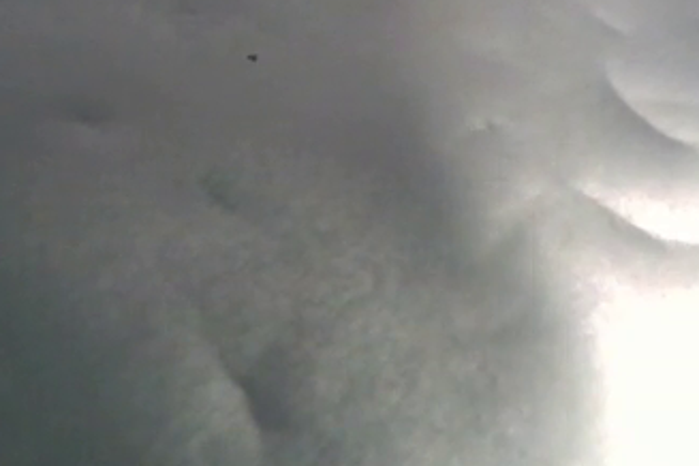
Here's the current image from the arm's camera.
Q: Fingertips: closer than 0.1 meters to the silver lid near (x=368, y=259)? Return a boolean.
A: true
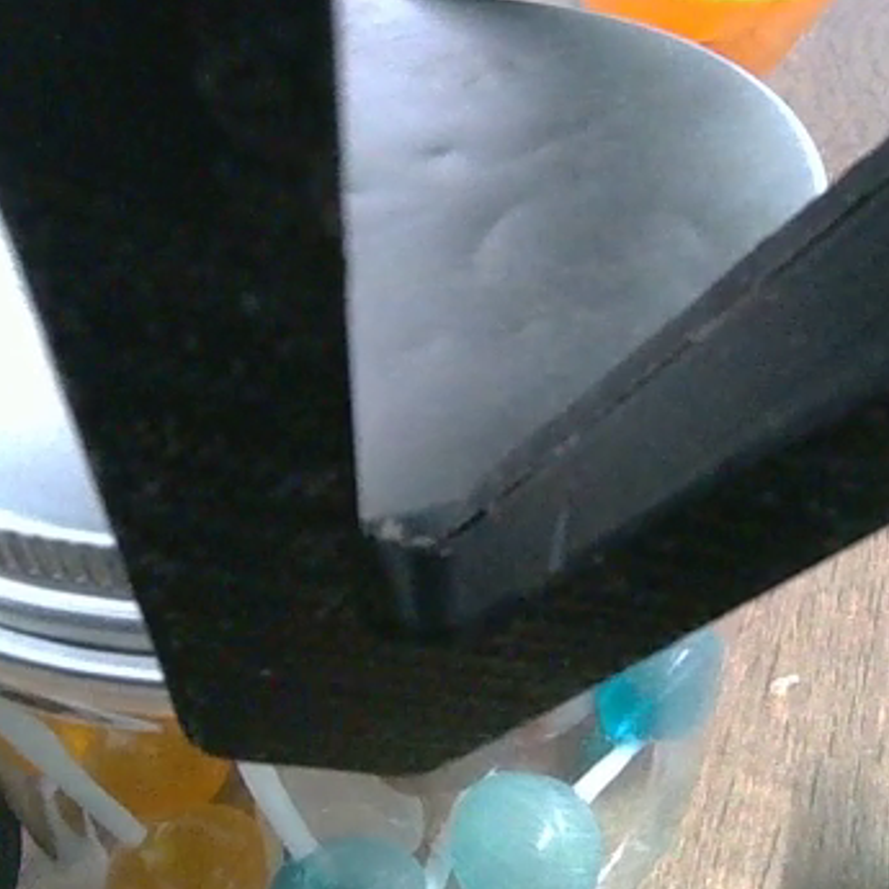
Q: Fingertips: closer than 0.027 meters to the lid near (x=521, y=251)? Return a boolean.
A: false
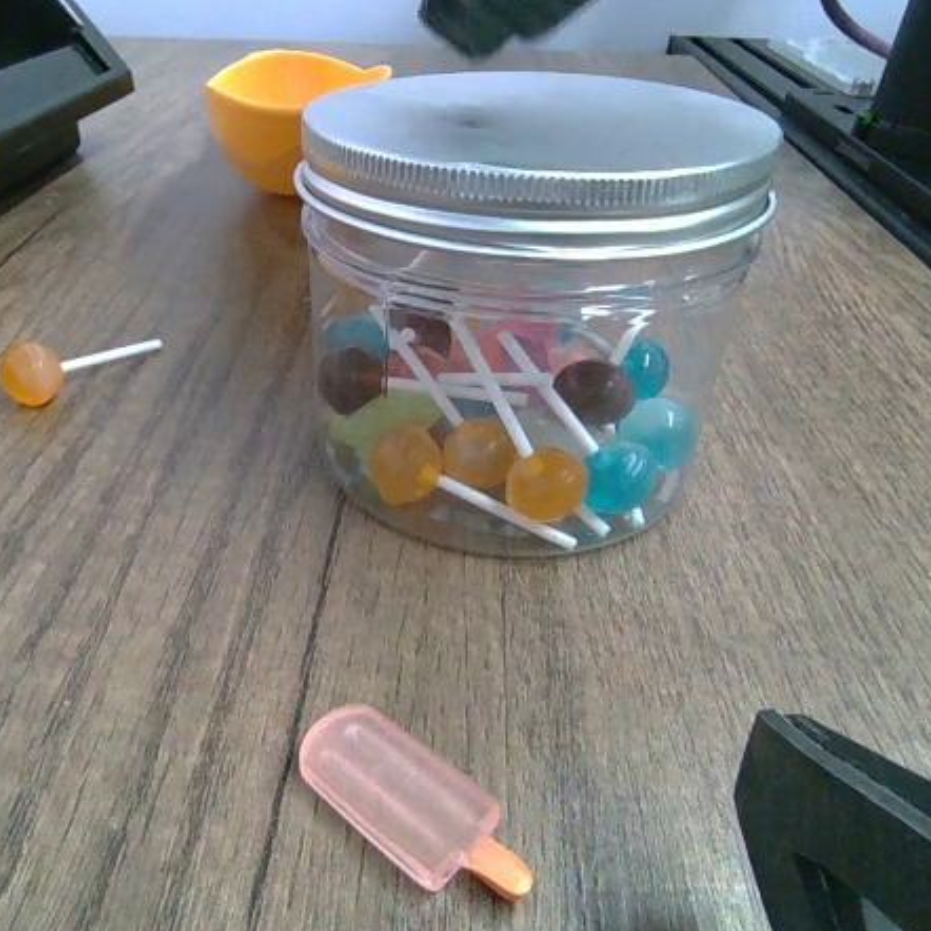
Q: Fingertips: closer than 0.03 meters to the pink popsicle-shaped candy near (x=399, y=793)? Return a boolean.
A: true
